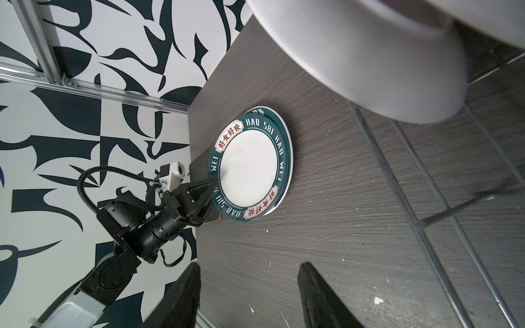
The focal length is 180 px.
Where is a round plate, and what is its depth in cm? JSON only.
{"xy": [254, 129], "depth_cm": 37.7}
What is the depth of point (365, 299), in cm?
22.2
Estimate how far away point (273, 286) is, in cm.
35.0
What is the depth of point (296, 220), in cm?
31.0
